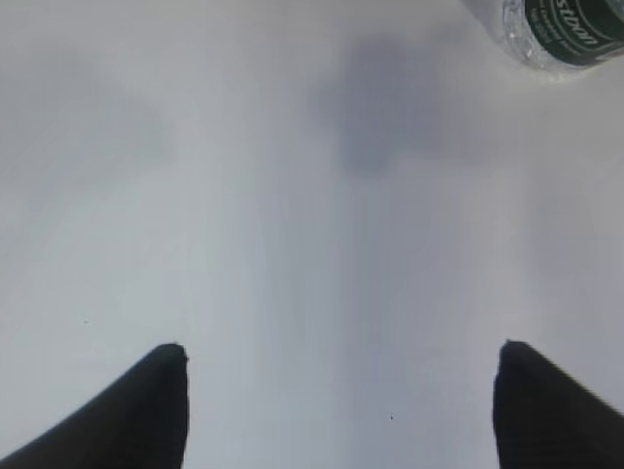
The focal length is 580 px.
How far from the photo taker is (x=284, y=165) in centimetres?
27.3

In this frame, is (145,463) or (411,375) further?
(411,375)

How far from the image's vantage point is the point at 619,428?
0.084 meters

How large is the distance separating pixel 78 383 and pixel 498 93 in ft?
0.791

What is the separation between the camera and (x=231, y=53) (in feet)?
0.875

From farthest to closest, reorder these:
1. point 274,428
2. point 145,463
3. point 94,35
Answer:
1. point 274,428
2. point 94,35
3. point 145,463

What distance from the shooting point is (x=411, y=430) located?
290 millimetres

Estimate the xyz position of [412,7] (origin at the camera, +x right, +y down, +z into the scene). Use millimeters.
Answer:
(48, -108, 275)

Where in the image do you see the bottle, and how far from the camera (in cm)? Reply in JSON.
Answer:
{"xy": [596, 15], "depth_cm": 21.5}

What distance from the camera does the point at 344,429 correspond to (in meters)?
0.286

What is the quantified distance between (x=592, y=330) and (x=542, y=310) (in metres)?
0.030

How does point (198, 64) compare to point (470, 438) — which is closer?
point (198, 64)

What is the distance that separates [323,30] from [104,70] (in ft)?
0.328

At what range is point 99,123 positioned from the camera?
0.262m

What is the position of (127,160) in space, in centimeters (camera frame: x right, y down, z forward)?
(-8.3, -3.3, 26.5)

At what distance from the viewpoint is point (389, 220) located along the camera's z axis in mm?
281

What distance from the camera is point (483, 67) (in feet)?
0.923

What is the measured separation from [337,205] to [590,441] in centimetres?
20.3
